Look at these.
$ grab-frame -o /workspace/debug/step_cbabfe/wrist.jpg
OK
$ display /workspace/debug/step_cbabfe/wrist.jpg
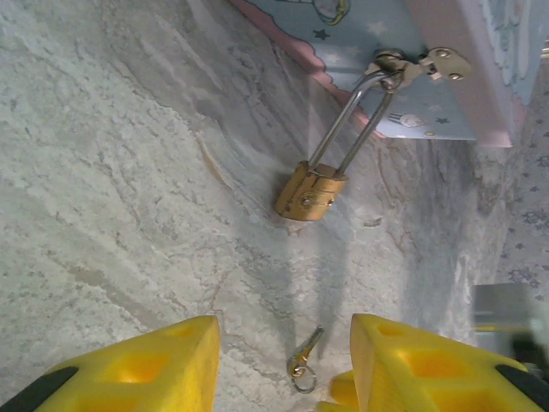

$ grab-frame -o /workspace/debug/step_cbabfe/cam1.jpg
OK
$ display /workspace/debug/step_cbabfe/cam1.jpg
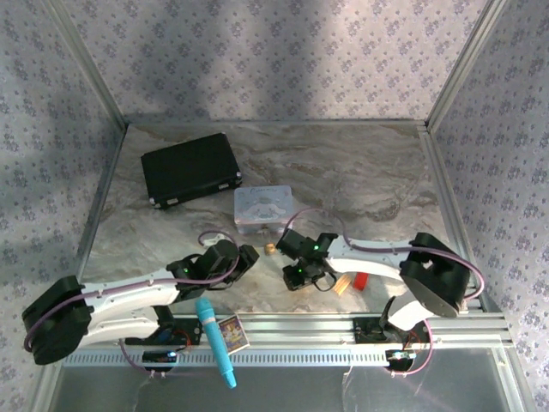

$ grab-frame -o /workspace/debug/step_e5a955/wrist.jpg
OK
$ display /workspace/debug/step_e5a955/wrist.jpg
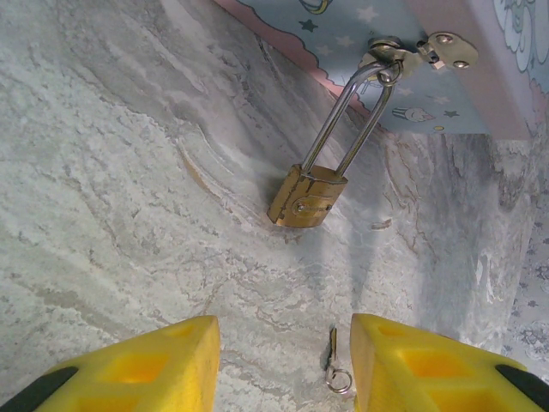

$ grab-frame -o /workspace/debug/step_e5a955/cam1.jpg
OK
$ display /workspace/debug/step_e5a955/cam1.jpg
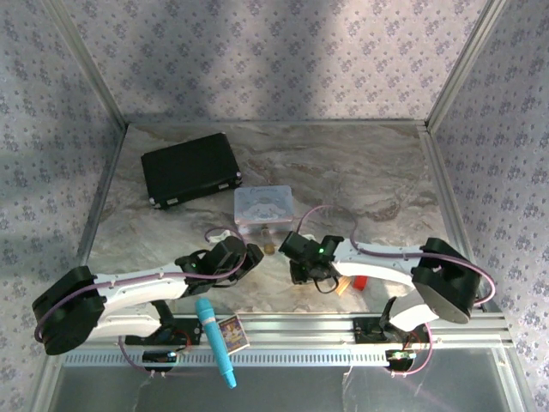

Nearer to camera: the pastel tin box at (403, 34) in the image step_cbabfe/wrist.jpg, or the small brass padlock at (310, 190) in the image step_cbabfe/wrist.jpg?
The pastel tin box, I think.
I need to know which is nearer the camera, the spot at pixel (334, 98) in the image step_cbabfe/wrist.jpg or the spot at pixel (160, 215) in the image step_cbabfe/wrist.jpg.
The spot at pixel (160, 215) in the image step_cbabfe/wrist.jpg is closest.
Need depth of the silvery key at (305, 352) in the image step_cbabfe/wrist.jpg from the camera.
19.6 centimeters from the camera.
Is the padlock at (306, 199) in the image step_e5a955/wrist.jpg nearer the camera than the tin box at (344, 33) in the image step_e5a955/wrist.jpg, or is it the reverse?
The tin box is in front.
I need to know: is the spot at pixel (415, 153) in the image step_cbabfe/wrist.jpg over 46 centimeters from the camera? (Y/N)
N
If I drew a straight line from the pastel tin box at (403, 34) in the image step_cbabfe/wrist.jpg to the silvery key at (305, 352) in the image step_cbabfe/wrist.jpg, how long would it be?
Estimated: 16.8 centimeters.
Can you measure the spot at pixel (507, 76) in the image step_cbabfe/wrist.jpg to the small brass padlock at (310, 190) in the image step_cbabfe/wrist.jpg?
Estimated: 9.5 centimeters.
